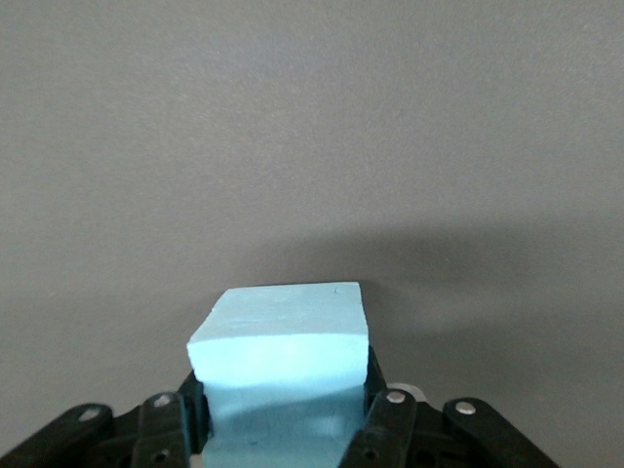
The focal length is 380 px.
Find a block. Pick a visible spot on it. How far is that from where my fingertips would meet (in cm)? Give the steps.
Where the fingertips would meet: at (291, 381), depth ≈ 16.4 cm
Block: at (278, 353), depth ≈ 12.6 cm
Ahead = object depth - fingertip depth = 12.6 - 16.4 = -3.8 cm
Right of the fingertips ≈ -0.2 cm
Down from the fingertips ≈ -2.4 cm
Distance = √(ahead² + right² + down²) = √((-3.8)² + (-0.2)² + (-2.4)²) = 4.5 cm
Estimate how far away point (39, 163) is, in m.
0.19
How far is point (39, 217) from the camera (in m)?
0.19
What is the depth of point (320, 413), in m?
0.13
